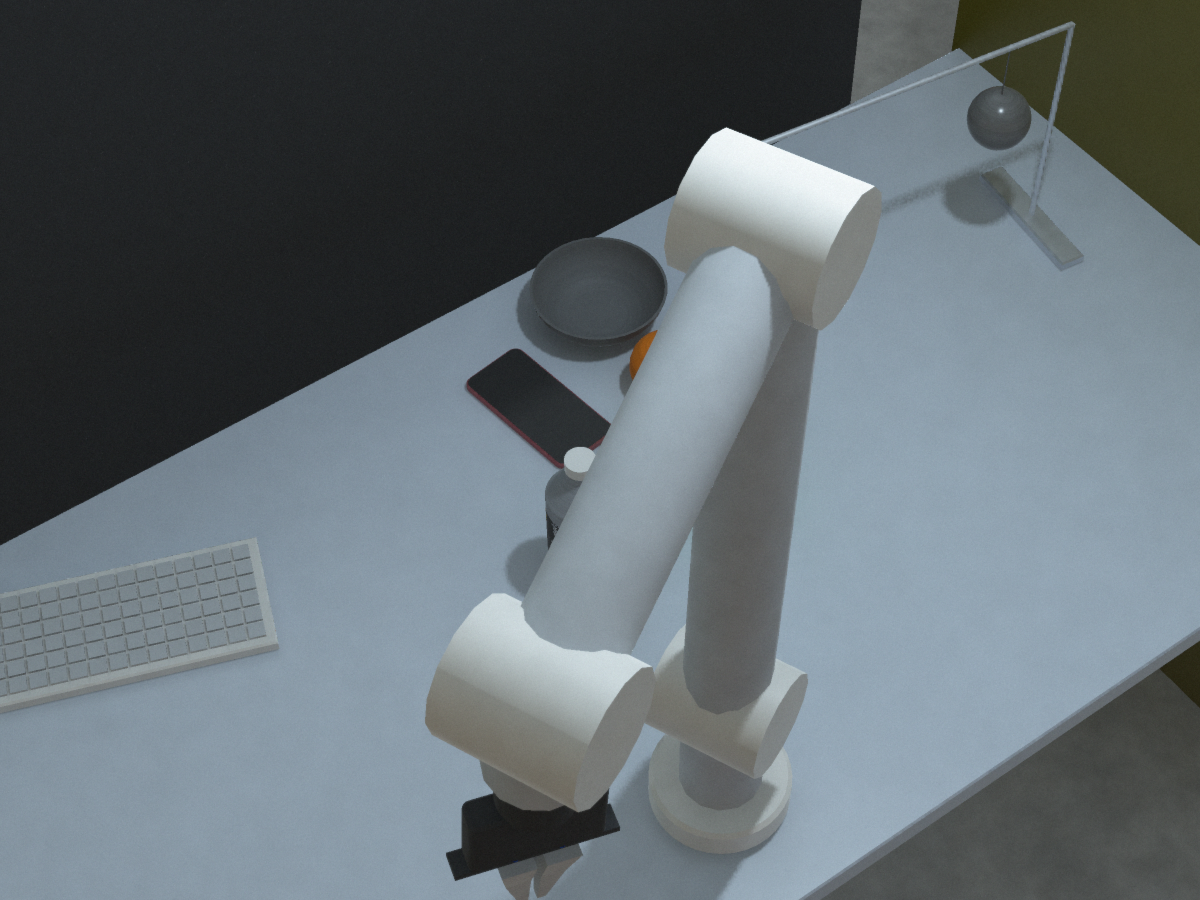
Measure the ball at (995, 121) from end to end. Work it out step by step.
Physical size ≈ 6.5 cm
Edges: (976, 141), (1022, 95)
Apparent size = √((1022 − 976)² + (141 − 95)²) = 65 px
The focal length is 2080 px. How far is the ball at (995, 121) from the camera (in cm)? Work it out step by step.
Distance from the camera = focal length × physical size ÷ apparent size = 2080 × 6.5 ÷ 65 = 208.0 cm
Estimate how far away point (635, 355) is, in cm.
215.8
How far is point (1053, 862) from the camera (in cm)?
263.7
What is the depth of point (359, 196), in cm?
236.8
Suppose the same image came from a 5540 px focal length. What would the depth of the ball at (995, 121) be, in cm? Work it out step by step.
Distance from the camera = focal length × physical size ÷ apparent size = 5540 × 6.5 ÷ 65 = 554.0 cm
